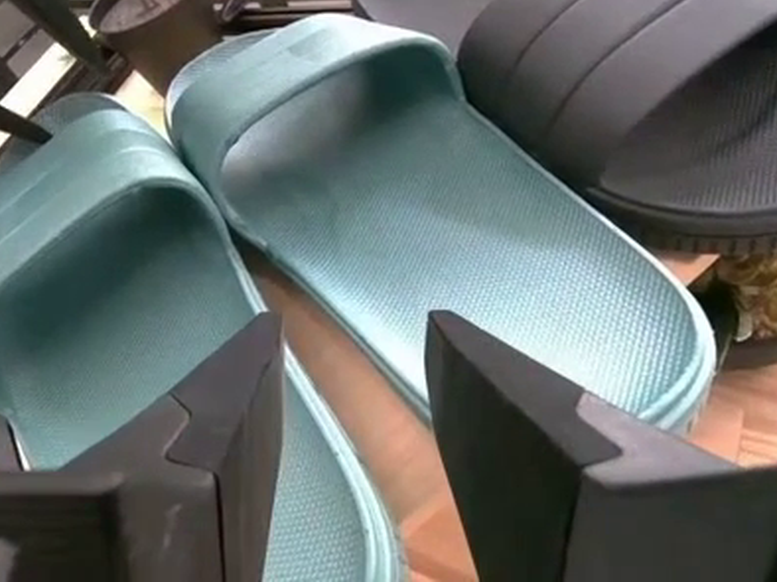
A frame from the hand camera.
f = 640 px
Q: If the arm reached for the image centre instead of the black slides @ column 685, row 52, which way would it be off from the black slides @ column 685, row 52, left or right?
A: left
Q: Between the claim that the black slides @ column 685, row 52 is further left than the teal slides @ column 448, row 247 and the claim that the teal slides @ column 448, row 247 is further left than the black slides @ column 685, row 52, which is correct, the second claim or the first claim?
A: the second claim
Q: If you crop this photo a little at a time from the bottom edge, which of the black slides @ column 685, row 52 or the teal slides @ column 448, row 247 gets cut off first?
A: the teal slides
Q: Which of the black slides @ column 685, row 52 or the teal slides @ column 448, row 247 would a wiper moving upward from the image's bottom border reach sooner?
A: the teal slides
